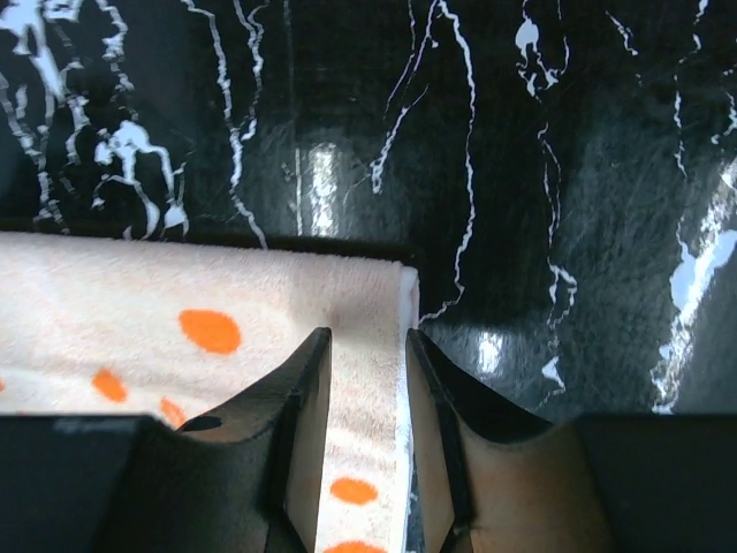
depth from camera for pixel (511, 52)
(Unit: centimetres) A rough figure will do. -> 12
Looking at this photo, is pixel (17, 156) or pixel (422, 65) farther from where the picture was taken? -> pixel (17, 156)
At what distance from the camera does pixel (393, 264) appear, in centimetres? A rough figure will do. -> 15
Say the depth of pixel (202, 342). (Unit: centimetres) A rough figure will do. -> 18
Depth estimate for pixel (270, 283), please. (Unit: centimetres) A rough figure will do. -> 16
